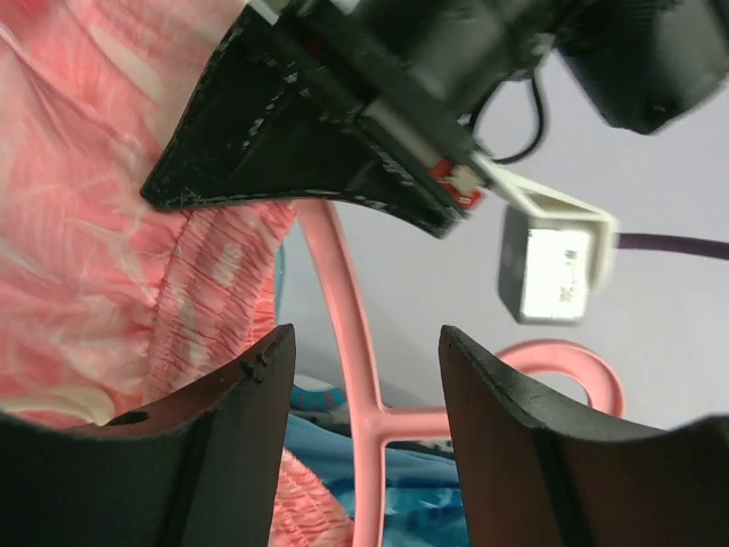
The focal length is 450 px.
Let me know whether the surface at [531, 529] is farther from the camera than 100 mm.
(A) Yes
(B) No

(B)

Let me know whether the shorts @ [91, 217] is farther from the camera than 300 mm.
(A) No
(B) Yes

(A)

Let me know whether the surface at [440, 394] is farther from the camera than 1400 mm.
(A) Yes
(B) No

(B)

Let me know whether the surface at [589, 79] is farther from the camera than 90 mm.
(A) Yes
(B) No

(A)

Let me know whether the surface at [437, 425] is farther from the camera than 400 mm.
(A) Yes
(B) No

(B)

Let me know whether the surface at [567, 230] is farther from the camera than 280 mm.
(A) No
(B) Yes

(A)

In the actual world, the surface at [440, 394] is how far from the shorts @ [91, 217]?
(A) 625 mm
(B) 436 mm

(A)

